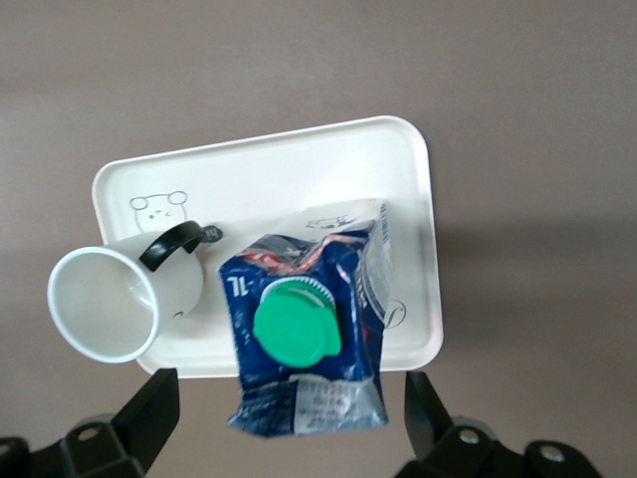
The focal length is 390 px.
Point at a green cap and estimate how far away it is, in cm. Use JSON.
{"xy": [295, 329], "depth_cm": 14.3}
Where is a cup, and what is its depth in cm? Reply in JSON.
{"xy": [115, 294], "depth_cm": 34.8}
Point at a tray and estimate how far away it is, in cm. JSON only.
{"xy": [242, 186], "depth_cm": 34.6}
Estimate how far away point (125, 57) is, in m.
0.341
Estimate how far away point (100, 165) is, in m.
0.368
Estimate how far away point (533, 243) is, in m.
0.313
